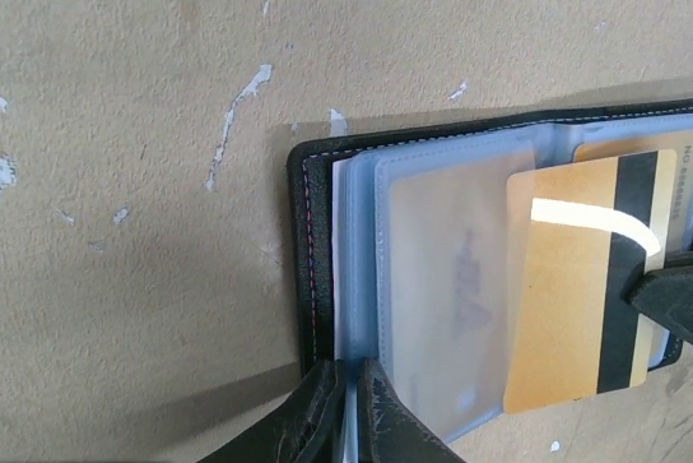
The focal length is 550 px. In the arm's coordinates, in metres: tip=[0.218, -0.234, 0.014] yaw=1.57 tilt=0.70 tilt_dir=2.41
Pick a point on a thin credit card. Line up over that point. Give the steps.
Thin credit card: at (586, 208)
Spot straight below the gripper: (337, 358)
Gap right in the picture ≈ 0.075 m
Gap up in the picture ≈ 0.039 m
Picture right, in the arm's axes = (cos(yaw), sin(yaw)) = (cos(1.57), sin(1.57)) = (0.001, 1.000)
Picture up, in the arm's axes = (-sin(yaw), cos(yaw)) = (-1.000, 0.001)
Move = gap right × picture right + gap up × picture up = 0.075 × (0.001, 1.000) + 0.039 × (-1.000, 0.001) = (-0.039, 0.075) m
Target = tip + move = (0.218, -0.234) + (-0.039, 0.075) = (0.179, -0.159) m
Length of the move = √((-0.039)² + 0.075²) = 0.085 m
Lined up before the move (within 0.02 m)? 0.085 ≥ 0.02, so no
